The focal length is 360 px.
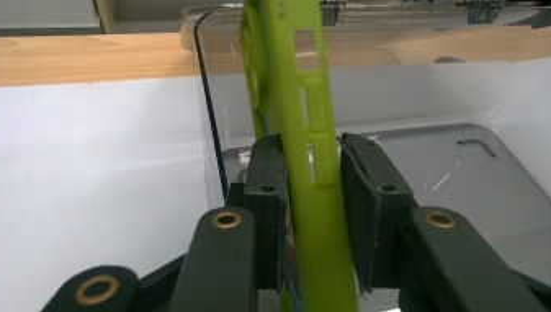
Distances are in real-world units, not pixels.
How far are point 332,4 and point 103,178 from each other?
6.33 inches

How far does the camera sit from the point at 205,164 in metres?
0.224

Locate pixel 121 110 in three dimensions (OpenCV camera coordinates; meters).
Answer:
(-0.107, -0.032, 0.246)

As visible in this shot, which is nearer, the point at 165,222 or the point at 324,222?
the point at 324,222

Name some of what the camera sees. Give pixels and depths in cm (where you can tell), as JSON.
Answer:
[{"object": "white table", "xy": [53, 177], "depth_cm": 20.5}, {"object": "clear plastic box", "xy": [504, 185]}, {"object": "lime-green phone case", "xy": [295, 111], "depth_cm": 9.3}]

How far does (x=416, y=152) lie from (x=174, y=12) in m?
1.495

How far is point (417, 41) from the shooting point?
8.32 inches

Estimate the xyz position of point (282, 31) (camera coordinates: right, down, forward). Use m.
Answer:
(0.002, -0.033, 0.093)

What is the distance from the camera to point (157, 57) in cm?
31.3

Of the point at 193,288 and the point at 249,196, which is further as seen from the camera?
the point at 249,196

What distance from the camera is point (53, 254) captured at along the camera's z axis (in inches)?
7.00

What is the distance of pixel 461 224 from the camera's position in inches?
2.73

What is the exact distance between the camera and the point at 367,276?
0.273 ft

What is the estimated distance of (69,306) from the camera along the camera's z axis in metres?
0.055

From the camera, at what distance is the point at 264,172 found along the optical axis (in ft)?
0.285

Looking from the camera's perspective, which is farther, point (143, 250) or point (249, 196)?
point (143, 250)

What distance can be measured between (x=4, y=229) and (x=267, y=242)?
174 mm
